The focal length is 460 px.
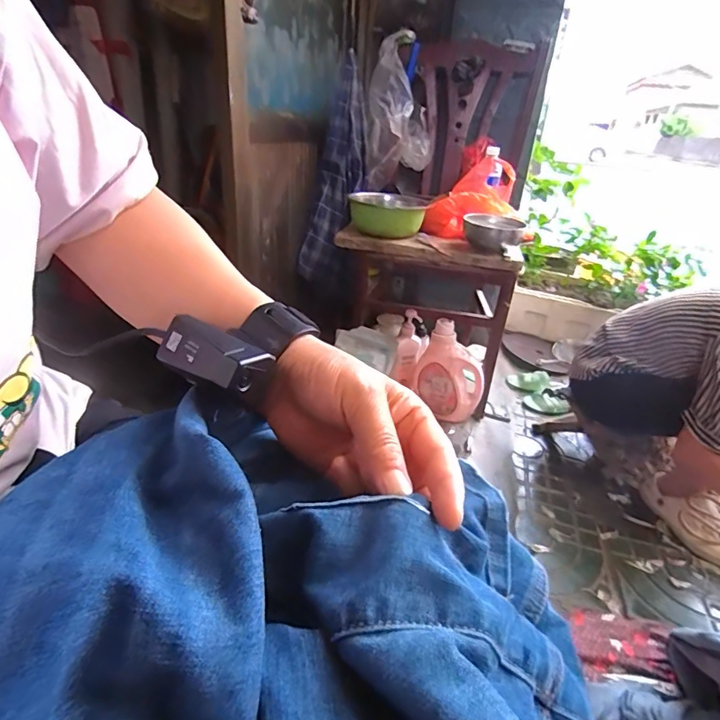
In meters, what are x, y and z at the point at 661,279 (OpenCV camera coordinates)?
(1.188, -0.316, 1.798)

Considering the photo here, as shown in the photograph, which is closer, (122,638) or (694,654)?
(122,638)

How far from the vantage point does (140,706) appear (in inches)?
5.75

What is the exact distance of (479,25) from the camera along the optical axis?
126.4 cm

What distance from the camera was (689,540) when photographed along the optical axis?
97.7cm

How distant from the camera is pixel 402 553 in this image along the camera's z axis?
192mm

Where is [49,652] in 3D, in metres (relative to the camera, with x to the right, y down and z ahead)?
(-0.091, 0.085, 0.133)

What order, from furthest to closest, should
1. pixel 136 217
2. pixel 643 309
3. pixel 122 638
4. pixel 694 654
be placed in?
pixel 643 309, pixel 694 654, pixel 136 217, pixel 122 638

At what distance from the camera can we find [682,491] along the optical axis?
3.340 ft

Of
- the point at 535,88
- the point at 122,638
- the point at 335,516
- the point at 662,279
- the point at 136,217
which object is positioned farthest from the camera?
the point at 662,279

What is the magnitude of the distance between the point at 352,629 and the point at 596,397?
113.9 centimetres

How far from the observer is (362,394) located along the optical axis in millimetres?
247

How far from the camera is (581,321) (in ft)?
5.99

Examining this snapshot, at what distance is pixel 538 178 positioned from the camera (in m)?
2.14

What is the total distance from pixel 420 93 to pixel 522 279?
38.31 inches

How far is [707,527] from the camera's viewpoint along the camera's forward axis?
0.97 metres

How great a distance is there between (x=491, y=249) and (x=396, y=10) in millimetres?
918

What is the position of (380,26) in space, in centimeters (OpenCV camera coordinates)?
(6.7, -106.8, 146.0)

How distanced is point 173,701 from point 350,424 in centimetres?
13.8

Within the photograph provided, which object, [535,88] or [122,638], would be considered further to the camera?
[535,88]

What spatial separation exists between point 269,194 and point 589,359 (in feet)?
2.83

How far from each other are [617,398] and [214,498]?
43.57 inches

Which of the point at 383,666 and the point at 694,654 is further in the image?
the point at 694,654
